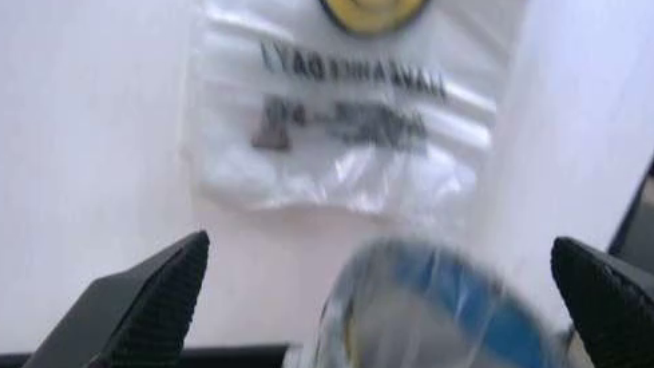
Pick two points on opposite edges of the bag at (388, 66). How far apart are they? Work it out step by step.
Actual span ≈ 30.0 cm
Opposite edges: (192, 46), (506, 79)
Apparent span = sqrt((506 - 192)^2 + (79 - 46)^2) = 316 px
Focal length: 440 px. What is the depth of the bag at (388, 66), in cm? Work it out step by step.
Distance = focal length * actual span / apparent span = 440 * 30.0 / 316 = 41.8 cm
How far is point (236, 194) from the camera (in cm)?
43.1
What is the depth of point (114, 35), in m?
0.375
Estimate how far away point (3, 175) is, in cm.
40.0
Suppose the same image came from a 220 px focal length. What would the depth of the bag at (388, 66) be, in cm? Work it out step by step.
Distance = focal length * actual span / apparent span = 220 * 30.0 / 316 = 20.9 cm
